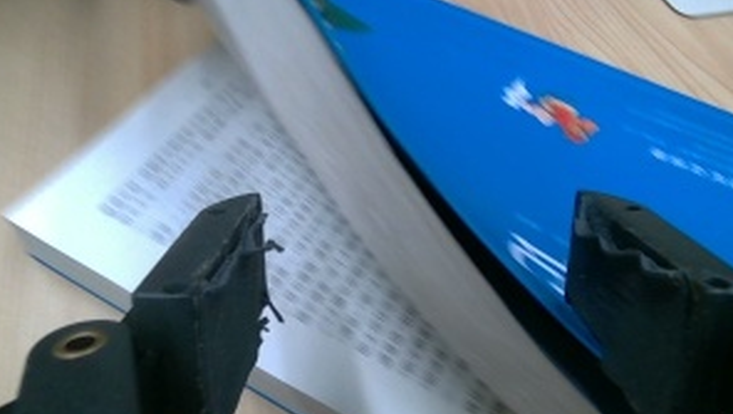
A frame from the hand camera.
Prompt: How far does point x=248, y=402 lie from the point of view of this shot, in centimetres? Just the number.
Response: 16.1

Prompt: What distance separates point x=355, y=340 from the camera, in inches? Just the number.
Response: 6.2

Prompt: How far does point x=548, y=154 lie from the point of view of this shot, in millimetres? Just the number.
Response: 183

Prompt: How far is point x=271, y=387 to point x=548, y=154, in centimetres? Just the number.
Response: 11.6

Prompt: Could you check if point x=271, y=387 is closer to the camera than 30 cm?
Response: yes

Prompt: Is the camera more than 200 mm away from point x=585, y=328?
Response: no

